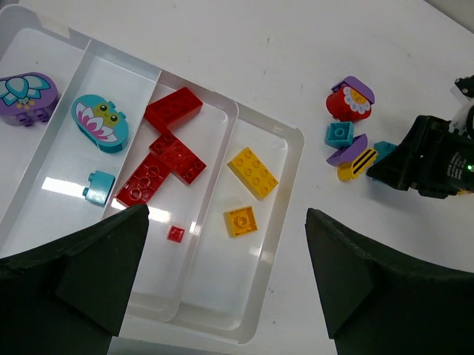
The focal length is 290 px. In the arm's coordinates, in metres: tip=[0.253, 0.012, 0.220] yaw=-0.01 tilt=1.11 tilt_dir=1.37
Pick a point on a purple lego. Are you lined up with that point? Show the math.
Purple lego: at (26, 97)
Where the gripper would land if lowered straight down: (169, 225)
Error right in the image ≈ -0.149 m
Error up in the image ≈ 0.121 m
Image right, in the arm's axes = (cos(yaw), sin(yaw)) = (cos(-0.01), sin(-0.01)) = (1.000, -0.010)
Image up, in the arm's axes = (-sin(yaw), cos(yaw)) = (0.010, 1.000)
Move = error right × image right + error up × image up = -0.149 × (1.000, -0.010) + 0.121 × (0.010, 1.000) = (-0.148, 0.122) m
Goal = tip + move = (0.253, 0.012) + (-0.148, 0.122) = (0.105, 0.134) m
Distance to move = √((-0.148)² + 0.122²) = 0.192 m
Lined up (within 0.02 m)? 0.192 ≥ 0.02, so no
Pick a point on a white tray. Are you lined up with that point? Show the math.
White tray: at (289, 191)
Where the gripper would land if lowered straight down: (169, 225)
Error right in the image ≈ 0.146 m
Error up in the image ≈ 0.045 m
Image right, in the arm's axes = (cos(yaw), sin(yaw)) = (cos(-0.01), sin(-0.01)) = (1.000, -0.010)
Image up, in the arm's axes = (-sin(yaw), cos(yaw)) = (0.010, 1.000)
Move = error right × image right + error up × image up = 0.146 × (1.000, -0.010) + 0.045 × (0.010, 1.000) = (0.146, 0.044) m
Goal = tip + move = (0.253, 0.012) + (0.146, 0.044) = (0.399, 0.056) m
Distance to move = √(0.146² + 0.044²) = 0.152 m
Lined up (within 0.02 m)? 0.152 ≥ 0.02, so no
